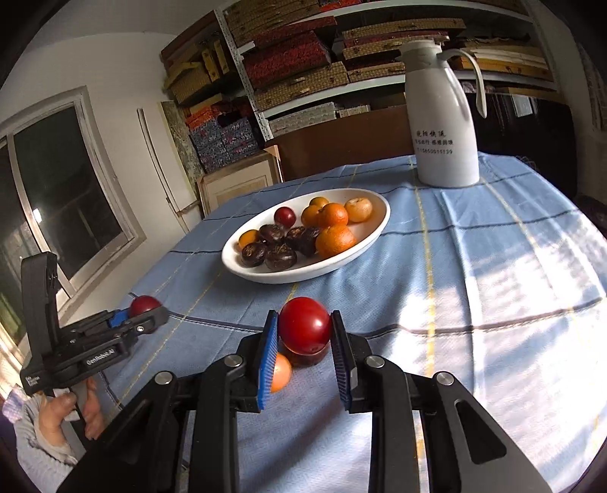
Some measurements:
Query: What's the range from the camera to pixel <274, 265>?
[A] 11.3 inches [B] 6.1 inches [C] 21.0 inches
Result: [A] 11.3 inches
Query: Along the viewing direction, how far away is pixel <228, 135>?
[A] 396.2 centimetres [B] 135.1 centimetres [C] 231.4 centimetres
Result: [B] 135.1 centimetres
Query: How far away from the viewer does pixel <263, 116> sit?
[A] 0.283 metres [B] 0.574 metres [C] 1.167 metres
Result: [C] 1.167 metres
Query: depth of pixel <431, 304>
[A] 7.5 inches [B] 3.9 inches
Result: [A] 7.5 inches
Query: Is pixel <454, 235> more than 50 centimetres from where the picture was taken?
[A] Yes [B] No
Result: [B] No
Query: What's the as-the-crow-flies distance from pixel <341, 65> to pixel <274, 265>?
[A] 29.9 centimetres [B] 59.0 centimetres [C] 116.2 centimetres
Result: [C] 116.2 centimetres
